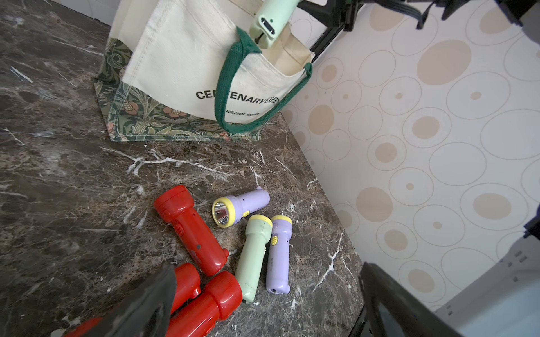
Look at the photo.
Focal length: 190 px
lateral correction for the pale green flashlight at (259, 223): left
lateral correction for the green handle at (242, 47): left
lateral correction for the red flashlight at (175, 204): left
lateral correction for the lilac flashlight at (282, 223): right
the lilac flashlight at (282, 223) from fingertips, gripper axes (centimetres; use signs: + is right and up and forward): [2.8, -16.2, 21.3]
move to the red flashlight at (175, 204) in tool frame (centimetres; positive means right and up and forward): [-12.0, -6.2, 13.8]
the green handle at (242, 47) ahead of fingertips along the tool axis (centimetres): 16.7
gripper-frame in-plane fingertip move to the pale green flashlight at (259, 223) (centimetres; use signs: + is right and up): [-1.3, -13.6]
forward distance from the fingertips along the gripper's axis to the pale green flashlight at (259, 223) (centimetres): 18.5
